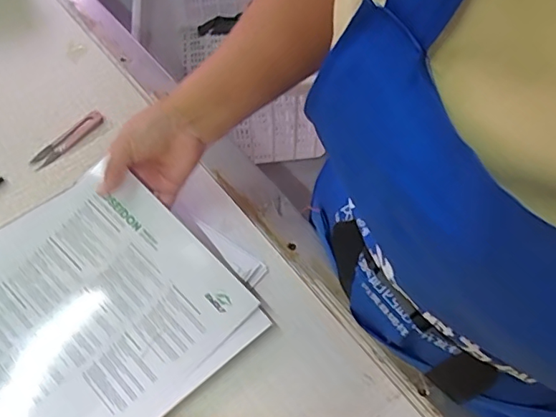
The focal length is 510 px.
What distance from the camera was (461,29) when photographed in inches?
7.75

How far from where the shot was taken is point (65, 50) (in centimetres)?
73.7

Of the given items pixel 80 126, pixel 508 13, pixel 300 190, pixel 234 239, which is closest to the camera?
pixel 508 13

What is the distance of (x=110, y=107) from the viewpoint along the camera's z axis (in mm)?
669

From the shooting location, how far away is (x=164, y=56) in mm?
2025

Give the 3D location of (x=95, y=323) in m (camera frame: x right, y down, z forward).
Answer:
(-0.172, 0.108, 0.479)

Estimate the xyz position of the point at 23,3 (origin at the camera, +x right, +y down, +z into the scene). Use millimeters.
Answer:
(-433, -348, 863)

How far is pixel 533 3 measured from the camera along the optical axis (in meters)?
0.189

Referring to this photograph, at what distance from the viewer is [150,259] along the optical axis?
49.8 cm

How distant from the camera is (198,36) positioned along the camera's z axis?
214.8cm

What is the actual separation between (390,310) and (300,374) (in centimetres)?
13.4

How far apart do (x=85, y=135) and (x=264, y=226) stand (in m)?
0.263

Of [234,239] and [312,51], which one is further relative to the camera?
[234,239]

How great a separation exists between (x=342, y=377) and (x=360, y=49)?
338 millimetres

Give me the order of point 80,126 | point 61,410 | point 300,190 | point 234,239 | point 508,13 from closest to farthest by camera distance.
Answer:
point 508,13 → point 61,410 → point 234,239 → point 80,126 → point 300,190

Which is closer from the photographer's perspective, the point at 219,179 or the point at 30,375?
the point at 30,375

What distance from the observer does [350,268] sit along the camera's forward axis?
41.4 cm

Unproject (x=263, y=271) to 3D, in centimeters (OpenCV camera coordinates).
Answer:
(-1.5, 6.5, 52.8)

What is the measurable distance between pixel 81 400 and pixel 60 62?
0.481m

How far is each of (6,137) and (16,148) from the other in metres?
0.027

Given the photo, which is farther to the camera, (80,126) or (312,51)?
(80,126)

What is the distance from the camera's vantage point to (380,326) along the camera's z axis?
415 mm

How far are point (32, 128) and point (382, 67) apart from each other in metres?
0.556
